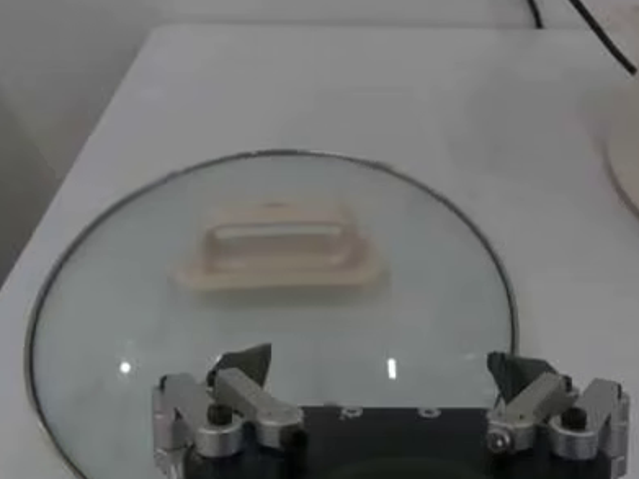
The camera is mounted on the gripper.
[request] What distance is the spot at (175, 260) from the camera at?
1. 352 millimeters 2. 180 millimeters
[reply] 1
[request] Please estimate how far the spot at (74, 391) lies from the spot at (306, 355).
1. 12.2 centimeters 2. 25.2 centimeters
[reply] 1
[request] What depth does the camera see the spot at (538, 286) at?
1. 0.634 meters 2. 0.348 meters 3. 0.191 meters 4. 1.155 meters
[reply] 2
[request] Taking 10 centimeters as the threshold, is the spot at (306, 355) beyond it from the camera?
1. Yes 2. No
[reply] 1
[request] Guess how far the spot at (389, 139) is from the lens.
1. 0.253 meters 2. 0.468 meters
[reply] 2
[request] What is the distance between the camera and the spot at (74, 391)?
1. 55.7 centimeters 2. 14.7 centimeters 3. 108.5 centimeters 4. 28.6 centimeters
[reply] 4
